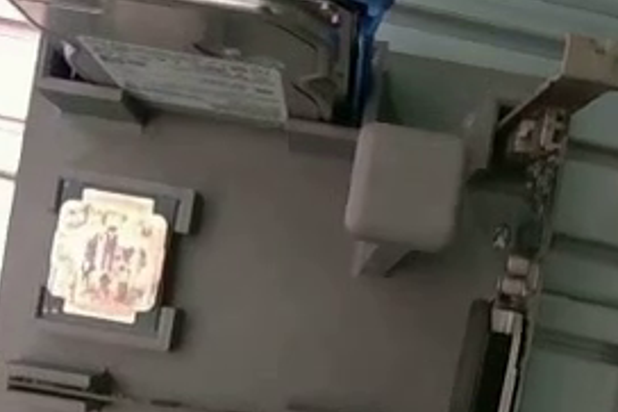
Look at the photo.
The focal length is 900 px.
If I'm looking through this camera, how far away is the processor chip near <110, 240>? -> 34.7 cm.
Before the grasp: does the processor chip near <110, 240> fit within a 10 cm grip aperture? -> Yes.
